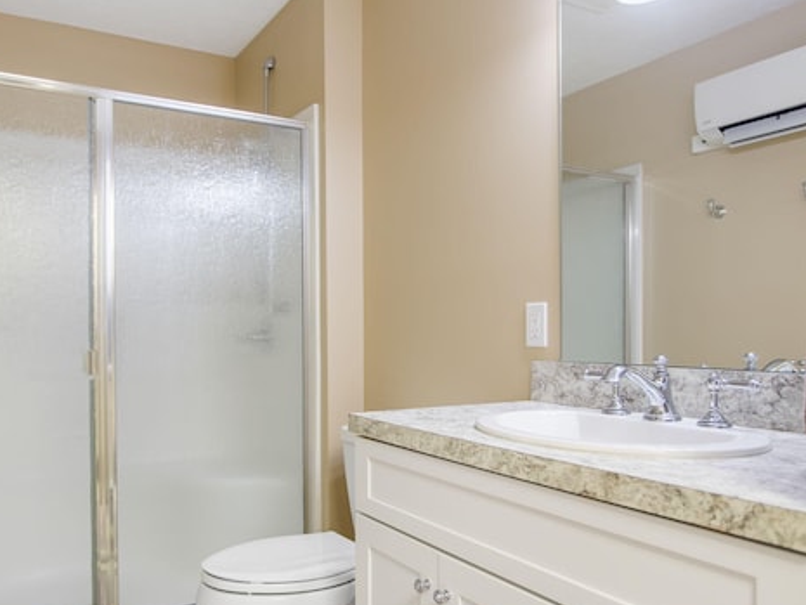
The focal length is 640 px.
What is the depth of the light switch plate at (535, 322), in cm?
162.8
